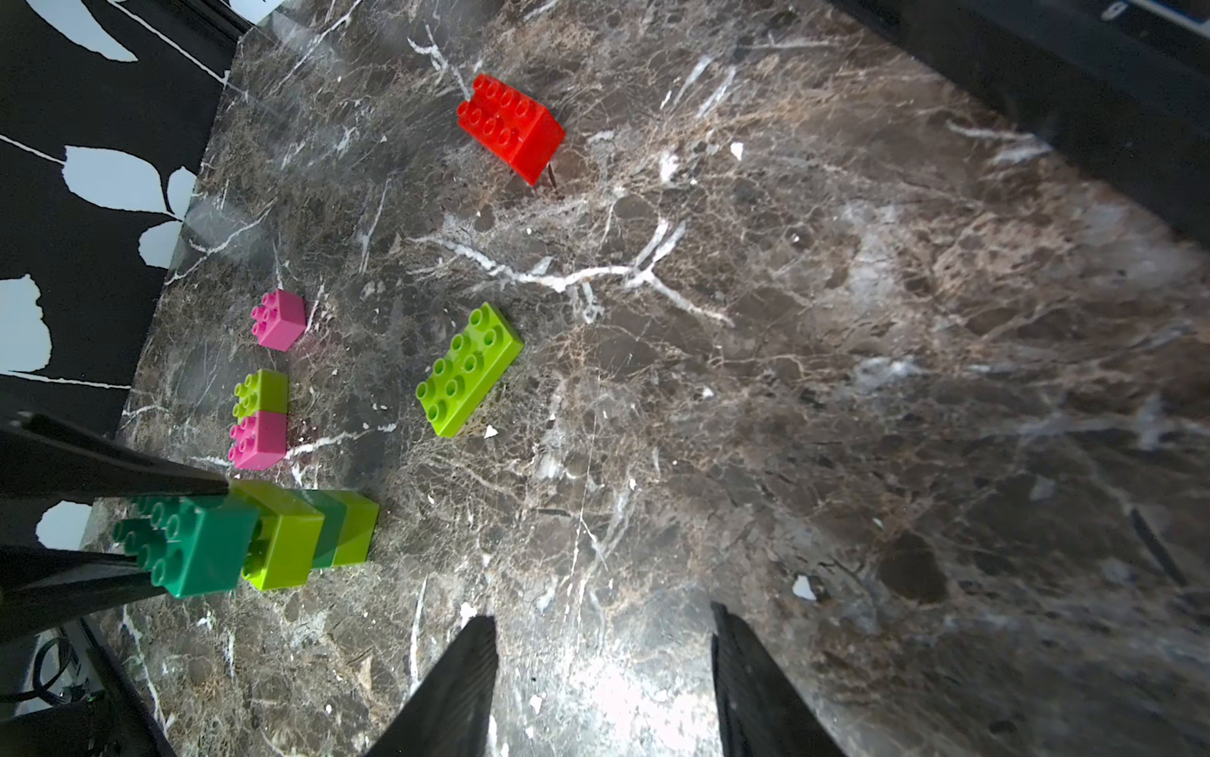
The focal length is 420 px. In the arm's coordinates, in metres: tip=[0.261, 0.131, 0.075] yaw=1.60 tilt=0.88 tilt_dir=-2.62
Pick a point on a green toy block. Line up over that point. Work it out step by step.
Green toy block: at (489, 345)
Spot straight below the gripper: (695, 592)
Gap right in the image ≈ -0.093 m
Gap up in the image ≈ 0.100 m
Image right, in the arm's axes = (cos(yaw), sin(yaw)) = (cos(1.60), sin(1.60)) = (-0.029, 1.000)
Image up, in the arm's axes = (-sin(yaw), cos(yaw)) = (-1.000, -0.029)
Move = gap right * image right + gap up * image up = -0.093 * (-0.029, 1.000) + 0.100 * (-1.000, -0.029) = (-0.097, -0.096) m
New position = tip + move = (0.261, 0.131) + (-0.097, -0.096) = (0.164, 0.035) m
Distance to move = sqrt((-0.097)^2 + (-0.096)^2) = 0.136 m
Lined up before the move (within 0.02 m)? 0.136 >= 0.02, so no
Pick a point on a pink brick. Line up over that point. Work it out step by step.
Pink brick: at (279, 313)
Spot straight below the gripper: (695, 592)
Gap right in the image ≈ -0.309 m
Gap up in the image ≈ 0.162 m
Image right, in the arm's axes = (cos(yaw), sin(yaw)) = (cos(1.60), sin(1.60)) = (-0.029, 1.000)
Image up, in the arm's axes = (-sin(yaw), cos(yaw)) = (-1.000, -0.029)
Move = gap right * image right + gap up * image up = -0.309 * (-0.029, 1.000) + 0.162 * (-1.000, -0.029) = (-0.153, -0.314) m
New position = tip + move = (0.261, 0.131) + (-0.153, -0.314) = (0.108, -0.183) m
Distance to move = sqrt((-0.153)^2 + (-0.314)^2) = 0.349 m
Lined up before the move (within 0.02 m)? 0.349 >= 0.02, so no
